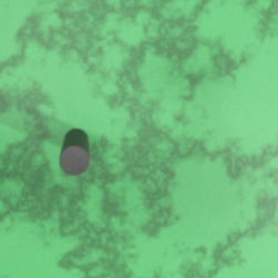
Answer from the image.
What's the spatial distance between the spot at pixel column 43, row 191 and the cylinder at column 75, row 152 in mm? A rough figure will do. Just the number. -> 102
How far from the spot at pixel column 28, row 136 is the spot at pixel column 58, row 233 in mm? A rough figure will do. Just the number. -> 97
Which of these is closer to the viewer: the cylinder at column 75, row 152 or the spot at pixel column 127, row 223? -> cylinder at column 75, row 152
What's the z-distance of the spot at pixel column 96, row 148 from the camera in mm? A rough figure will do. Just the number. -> 406
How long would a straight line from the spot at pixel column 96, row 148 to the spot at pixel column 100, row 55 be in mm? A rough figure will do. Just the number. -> 86
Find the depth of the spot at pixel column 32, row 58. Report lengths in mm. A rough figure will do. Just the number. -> 384
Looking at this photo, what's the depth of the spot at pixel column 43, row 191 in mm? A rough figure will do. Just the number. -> 408
